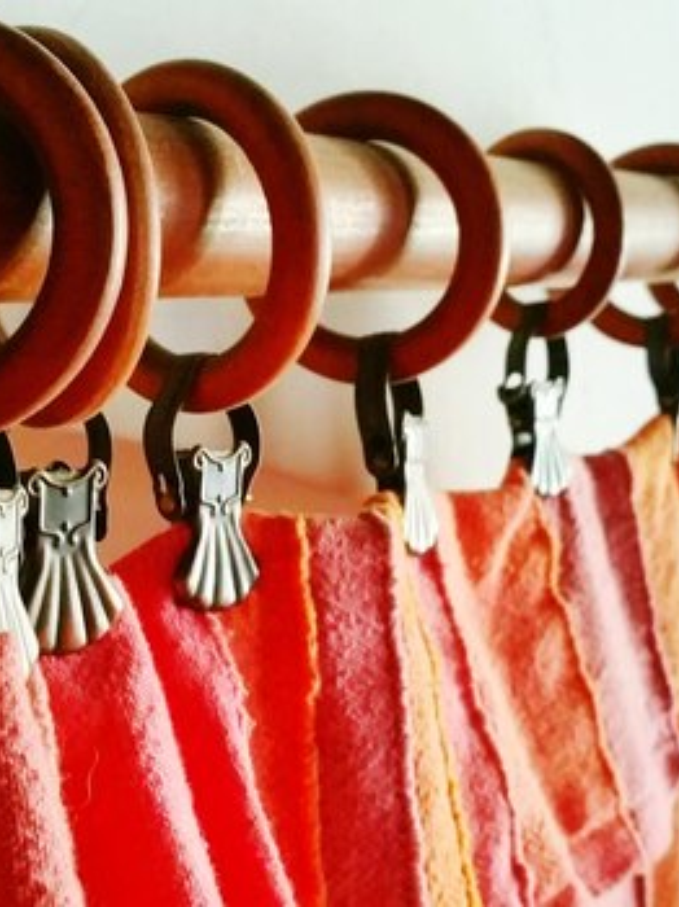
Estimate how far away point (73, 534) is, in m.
0.282
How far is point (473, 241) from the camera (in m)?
0.392
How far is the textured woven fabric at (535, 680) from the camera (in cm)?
47.2
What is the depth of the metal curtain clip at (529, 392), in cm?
47.1
